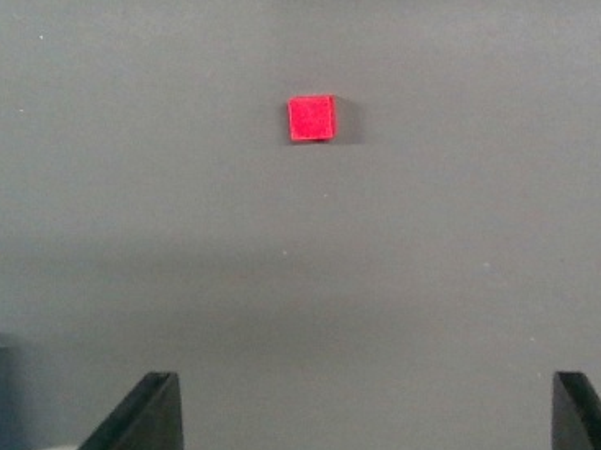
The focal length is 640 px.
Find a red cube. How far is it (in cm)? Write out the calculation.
Location: (313, 113)
Endpoints: (288, 119), (334, 116)
Apparent size = sqrt((334 - 288)^2 + (119 - 116)^2) = 46 px
Actual size: about 4.1 cm
Depth = focal length * actual size / apparent size = 640 * 4.1 / 46 = 57.0 cm
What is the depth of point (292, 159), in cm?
59.0
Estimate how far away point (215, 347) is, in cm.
61.4
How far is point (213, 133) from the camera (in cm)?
58.6
